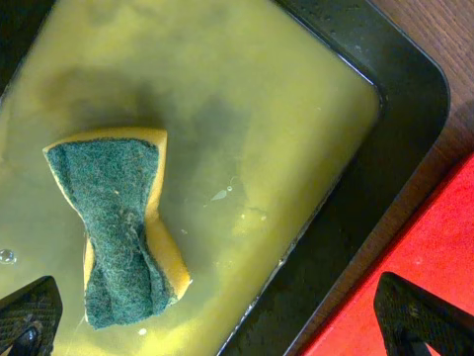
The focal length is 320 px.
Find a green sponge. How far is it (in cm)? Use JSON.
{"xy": [104, 162], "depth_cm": 13.9}
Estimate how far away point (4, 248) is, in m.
0.166
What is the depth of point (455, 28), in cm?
18.9
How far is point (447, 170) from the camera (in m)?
0.209
